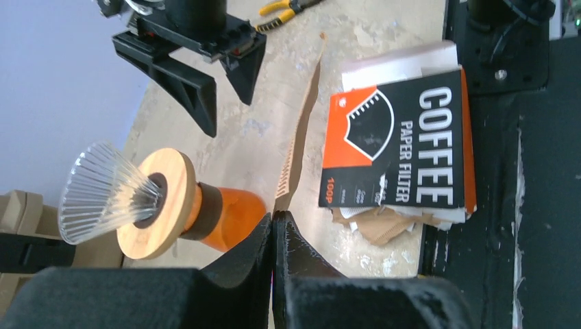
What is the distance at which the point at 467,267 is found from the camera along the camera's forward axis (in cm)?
25.1

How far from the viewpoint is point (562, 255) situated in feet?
0.718

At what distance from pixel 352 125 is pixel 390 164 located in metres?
0.062

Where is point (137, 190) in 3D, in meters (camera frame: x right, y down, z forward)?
(-0.163, 0.024, 0.302)

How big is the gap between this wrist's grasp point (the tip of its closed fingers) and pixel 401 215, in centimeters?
16.1

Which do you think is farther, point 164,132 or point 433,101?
point 164,132

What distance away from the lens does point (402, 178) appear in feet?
0.843

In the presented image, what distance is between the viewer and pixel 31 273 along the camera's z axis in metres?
0.408

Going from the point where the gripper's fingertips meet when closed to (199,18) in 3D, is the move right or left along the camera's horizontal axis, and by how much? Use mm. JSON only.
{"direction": "left", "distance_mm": 78}

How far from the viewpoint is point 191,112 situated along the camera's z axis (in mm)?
301

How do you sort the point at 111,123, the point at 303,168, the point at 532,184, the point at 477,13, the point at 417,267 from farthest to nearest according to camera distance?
the point at 111,123, the point at 303,168, the point at 477,13, the point at 417,267, the point at 532,184

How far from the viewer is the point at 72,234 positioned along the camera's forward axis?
26.5 centimetres

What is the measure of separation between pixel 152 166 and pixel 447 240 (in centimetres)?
31.1

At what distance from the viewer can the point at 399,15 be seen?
1.281 feet

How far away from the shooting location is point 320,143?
1.280 feet

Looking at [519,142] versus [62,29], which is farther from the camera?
[62,29]

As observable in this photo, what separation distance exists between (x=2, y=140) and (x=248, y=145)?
0.503 m

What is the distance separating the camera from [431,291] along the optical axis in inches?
1.31

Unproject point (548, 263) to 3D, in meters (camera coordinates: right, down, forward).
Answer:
(0.193, 0.073, 0.222)

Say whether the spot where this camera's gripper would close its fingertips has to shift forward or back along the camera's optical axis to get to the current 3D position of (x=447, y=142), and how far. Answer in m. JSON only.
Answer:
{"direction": "forward", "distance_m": 0.099}

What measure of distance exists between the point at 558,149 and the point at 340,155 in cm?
18.2

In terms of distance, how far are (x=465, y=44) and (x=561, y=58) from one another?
0.279 ft

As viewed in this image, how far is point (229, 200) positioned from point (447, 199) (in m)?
0.235

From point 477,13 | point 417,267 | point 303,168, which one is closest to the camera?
point 417,267

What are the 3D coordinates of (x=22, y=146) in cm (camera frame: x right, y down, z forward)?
(-55.0, -4.2, 58.6)

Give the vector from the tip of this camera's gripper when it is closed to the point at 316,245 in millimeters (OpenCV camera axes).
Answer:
(32, 66, 194)

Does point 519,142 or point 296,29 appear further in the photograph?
point 296,29
